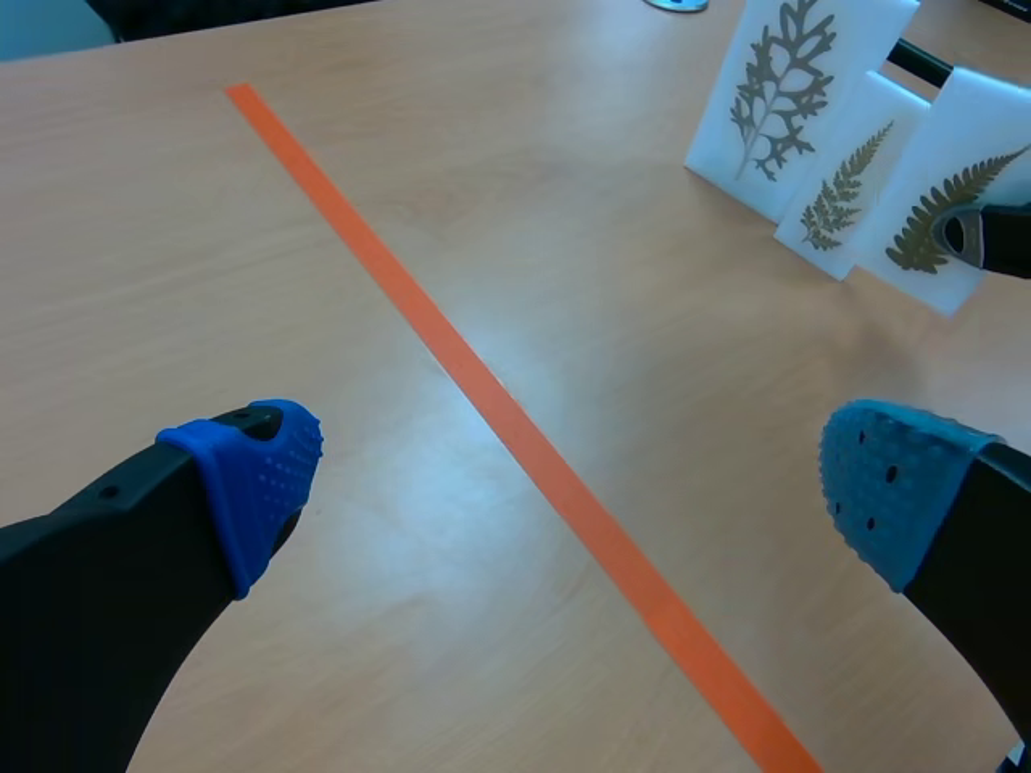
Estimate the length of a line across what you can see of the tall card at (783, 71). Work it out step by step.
True size ≈ 7.8 cm
Endpoints: (734, 39), (838, 108)
Size in the image = √((838 − 734)² + (108 − 39)²) = 125 px
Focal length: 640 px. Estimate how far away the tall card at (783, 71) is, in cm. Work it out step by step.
Distance = focal length × true size / size in the image = 640 × 7.8 / 125 = 39.9 cm
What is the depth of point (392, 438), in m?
0.294
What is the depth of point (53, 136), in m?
0.385
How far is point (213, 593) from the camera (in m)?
0.087
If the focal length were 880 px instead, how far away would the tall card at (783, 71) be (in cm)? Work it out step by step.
Distance = focal length × true size / size in the image = 880 × 7.8 / 125 = 54.9 cm
